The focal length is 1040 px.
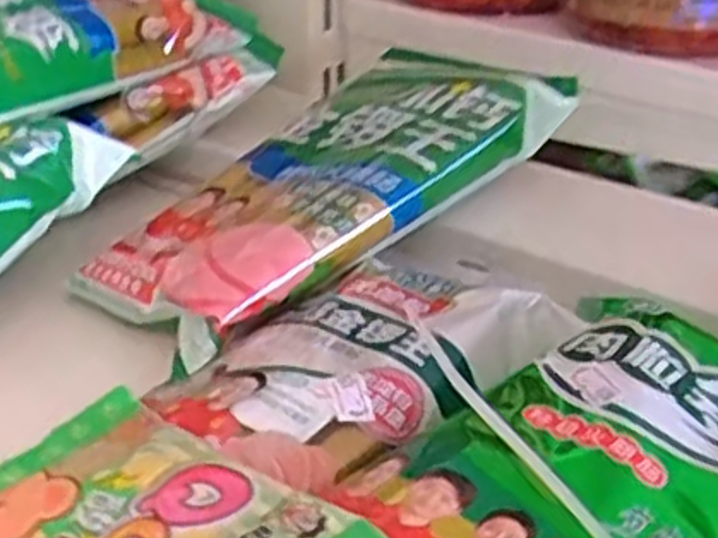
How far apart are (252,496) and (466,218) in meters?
0.226

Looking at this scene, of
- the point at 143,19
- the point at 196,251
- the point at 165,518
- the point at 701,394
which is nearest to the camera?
the point at 165,518

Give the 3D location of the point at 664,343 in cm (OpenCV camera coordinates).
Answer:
(9.6, 2.4, 33.4)

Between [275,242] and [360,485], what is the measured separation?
0.435 feet

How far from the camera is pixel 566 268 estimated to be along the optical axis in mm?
437

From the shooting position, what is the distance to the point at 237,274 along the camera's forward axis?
1.244ft

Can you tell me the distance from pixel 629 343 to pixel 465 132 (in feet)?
0.440

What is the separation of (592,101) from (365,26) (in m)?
0.142

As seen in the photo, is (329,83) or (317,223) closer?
(317,223)

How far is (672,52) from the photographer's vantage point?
1.607 ft

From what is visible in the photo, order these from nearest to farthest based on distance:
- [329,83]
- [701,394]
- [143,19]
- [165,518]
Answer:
[165,518] < [701,394] < [143,19] < [329,83]

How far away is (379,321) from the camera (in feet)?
1.183

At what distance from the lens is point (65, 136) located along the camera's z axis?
42.6 cm

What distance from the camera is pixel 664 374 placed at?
32.2 centimetres

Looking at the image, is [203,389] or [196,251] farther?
[196,251]

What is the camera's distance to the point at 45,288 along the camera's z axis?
44.9cm

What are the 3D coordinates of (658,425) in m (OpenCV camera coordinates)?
(0.086, 0.045, 0.305)

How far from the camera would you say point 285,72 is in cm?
61.2

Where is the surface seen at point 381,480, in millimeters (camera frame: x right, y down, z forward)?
(6, 58, 283)

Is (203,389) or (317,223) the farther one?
(317,223)

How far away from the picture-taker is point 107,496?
27.1 centimetres

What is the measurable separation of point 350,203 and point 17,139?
139mm

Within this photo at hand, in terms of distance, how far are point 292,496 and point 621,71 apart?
31.5 centimetres
